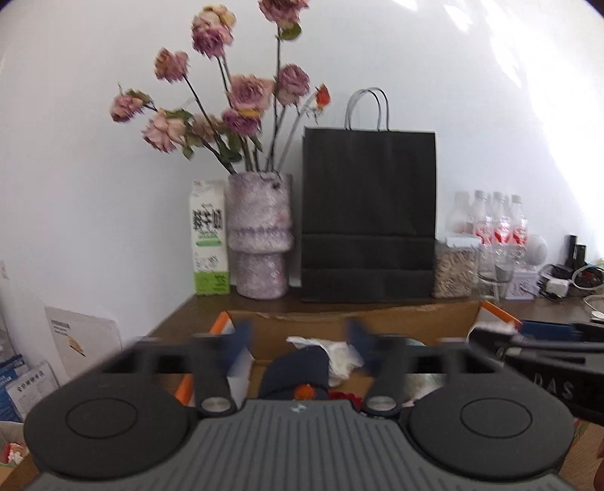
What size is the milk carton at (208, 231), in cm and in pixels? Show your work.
Physical size ~ 23.6 cm
Endpoints: (206, 180), (212, 294)
Size in the image = sqrt((212 - 206)**2 + (294 - 180)**2) = 114 px
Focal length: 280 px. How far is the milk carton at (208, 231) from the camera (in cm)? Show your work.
Distance from the camera = focal length * physical size / size in the image = 280 * 23.6 / 114 = 58.0 cm
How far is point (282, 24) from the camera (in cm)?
31.3
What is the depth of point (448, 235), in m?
0.537
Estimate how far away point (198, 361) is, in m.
0.078
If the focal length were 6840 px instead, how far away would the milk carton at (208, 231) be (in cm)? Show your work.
Distance from the camera = focal length * physical size / size in the image = 6840 * 23.6 / 114 = 1416.0 cm
